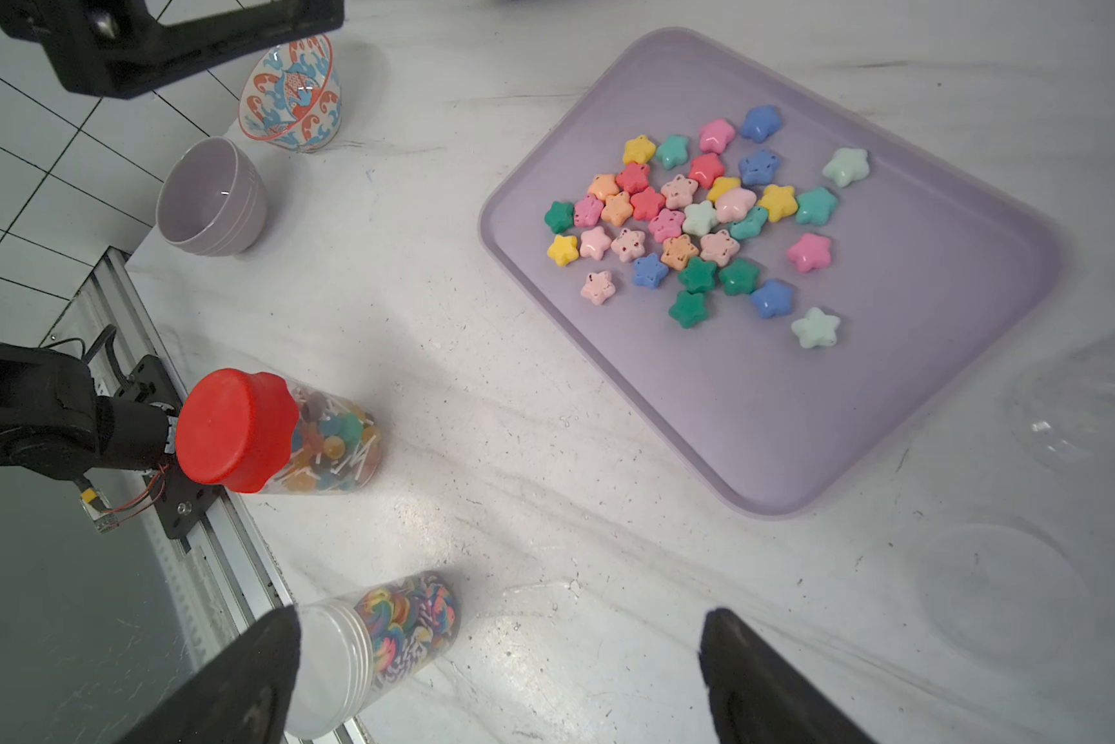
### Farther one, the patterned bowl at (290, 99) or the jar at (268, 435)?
patterned bowl

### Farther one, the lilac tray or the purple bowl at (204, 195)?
purple bowl

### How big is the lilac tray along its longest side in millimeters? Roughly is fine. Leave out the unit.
314

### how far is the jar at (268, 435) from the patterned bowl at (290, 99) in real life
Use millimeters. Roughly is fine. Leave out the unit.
398

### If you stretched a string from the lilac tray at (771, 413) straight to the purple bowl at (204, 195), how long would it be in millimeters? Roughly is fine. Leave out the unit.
569

